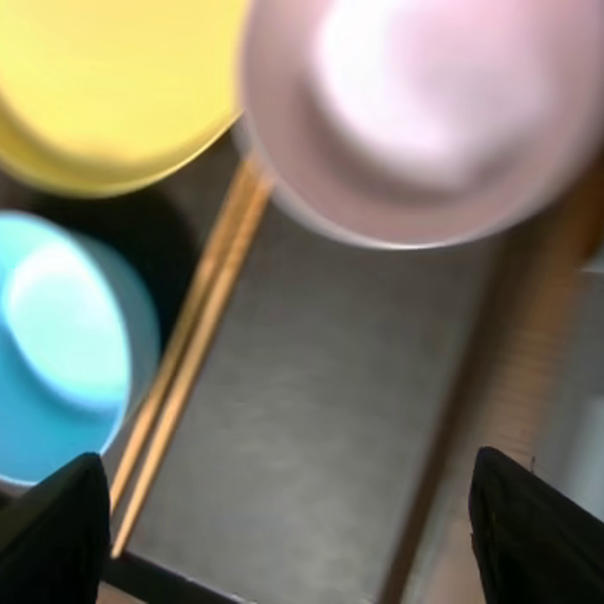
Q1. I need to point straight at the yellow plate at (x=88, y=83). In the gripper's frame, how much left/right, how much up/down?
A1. 9.1cm left; 5.8cm up.

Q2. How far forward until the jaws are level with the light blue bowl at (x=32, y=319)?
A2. 18.0cm.

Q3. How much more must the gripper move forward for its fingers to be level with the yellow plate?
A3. 20.1cm.

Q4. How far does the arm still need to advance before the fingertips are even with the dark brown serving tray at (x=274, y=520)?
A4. 11.9cm.

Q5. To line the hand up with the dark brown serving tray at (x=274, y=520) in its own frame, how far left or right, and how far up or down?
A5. 0.3cm left; 13.1cm down.

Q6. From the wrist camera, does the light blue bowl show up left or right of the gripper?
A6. Left.

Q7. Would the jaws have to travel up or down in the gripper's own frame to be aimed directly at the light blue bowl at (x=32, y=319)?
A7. Down.

